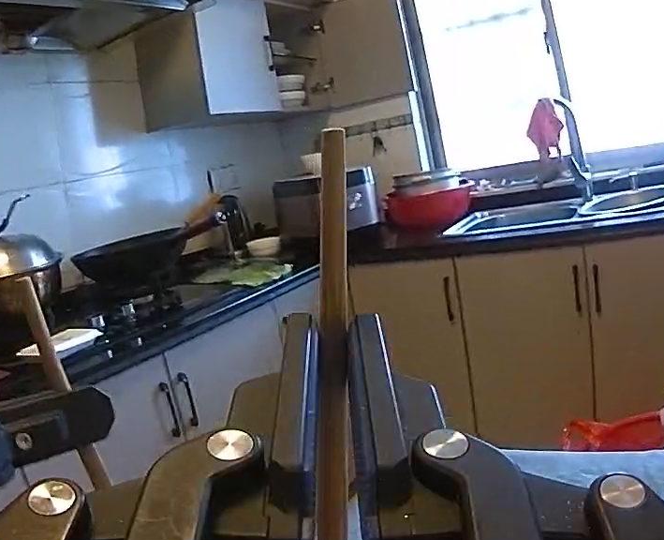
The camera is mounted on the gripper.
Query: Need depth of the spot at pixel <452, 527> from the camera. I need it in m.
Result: 0.072 metres
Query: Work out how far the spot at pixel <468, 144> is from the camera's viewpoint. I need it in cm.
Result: 217.4 centimetres
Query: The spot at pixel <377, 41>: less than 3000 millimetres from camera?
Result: Yep
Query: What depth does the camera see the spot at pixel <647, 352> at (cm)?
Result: 136.4 centimetres
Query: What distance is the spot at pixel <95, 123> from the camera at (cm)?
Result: 161.9 centimetres
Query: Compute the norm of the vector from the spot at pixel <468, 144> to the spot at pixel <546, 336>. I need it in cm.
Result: 95.2 centimetres
